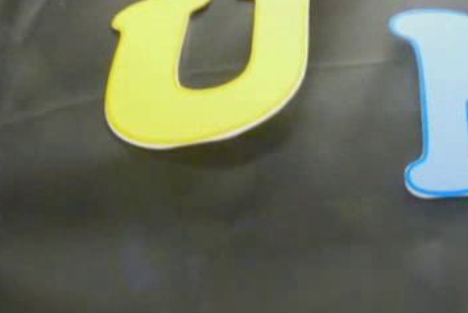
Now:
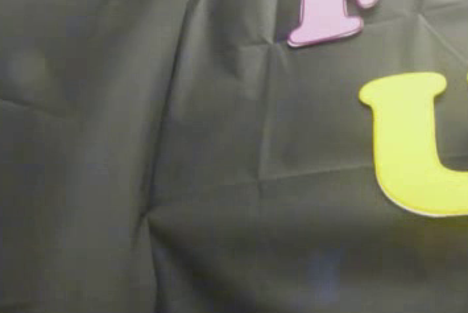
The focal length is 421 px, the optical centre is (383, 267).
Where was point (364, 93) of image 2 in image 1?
[118, 18]
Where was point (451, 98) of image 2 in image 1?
[213, 12]
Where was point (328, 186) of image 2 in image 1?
[62, 126]
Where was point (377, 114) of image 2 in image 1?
[124, 37]
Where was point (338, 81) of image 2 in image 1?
[101, 10]
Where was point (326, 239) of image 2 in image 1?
[45, 192]
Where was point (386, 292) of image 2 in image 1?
[106, 256]
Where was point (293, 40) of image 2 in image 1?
out of view
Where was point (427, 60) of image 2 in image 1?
out of view
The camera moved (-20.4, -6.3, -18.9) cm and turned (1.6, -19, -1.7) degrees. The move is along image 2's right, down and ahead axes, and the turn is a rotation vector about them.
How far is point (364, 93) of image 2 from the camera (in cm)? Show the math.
In image 1: (118, 18)
Lens distortion: too large to triangulate
Depth ≈ 80.1 cm
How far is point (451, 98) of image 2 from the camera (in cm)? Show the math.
In image 1: (213, 12)
Lens distortion: too large to triangulate
Depth ≈ 76.3 cm
